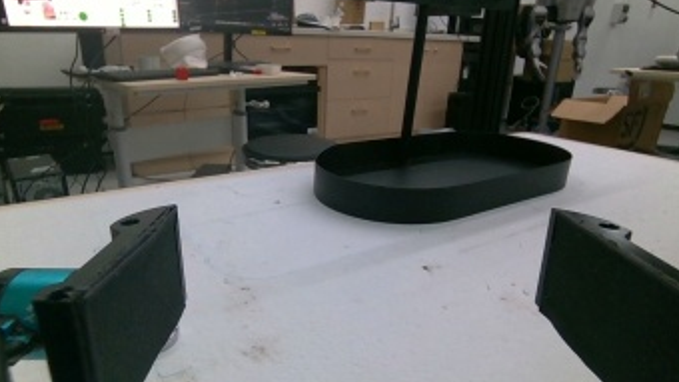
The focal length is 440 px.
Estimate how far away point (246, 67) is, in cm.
177.9
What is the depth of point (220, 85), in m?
1.456
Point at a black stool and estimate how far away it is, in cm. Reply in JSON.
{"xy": [272, 151], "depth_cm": 132.0}
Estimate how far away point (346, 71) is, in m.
2.943
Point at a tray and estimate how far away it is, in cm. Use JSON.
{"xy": [434, 193], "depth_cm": 33.7}
